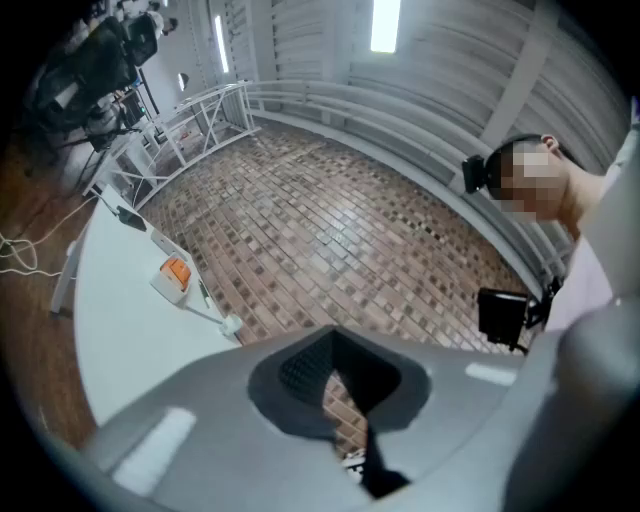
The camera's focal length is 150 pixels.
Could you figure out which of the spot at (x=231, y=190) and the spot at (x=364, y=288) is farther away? spot at (x=231, y=190)
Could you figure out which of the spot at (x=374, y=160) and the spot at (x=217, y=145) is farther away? spot at (x=217, y=145)
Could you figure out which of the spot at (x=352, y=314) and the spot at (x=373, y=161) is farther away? spot at (x=373, y=161)
